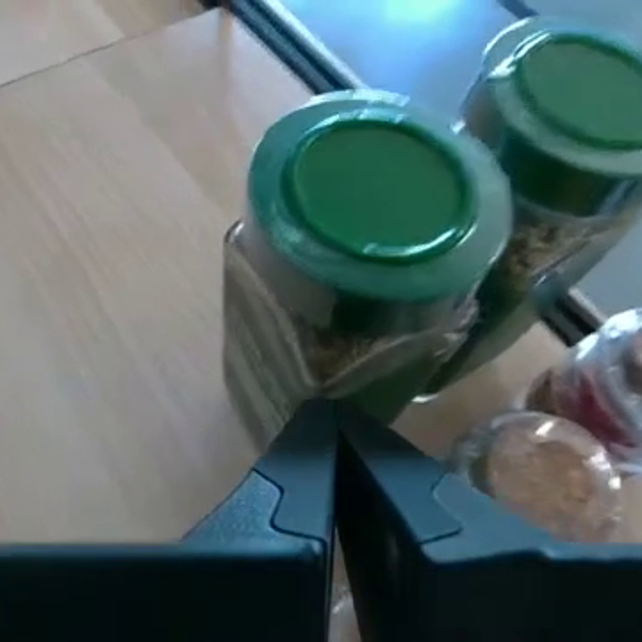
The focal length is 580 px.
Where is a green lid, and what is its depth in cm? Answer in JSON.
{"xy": [377, 188], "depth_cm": 9.7}
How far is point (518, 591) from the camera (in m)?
0.039
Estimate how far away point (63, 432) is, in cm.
17.8
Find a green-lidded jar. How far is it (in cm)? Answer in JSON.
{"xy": [364, 243], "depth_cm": 9.2}
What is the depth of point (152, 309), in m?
0.201
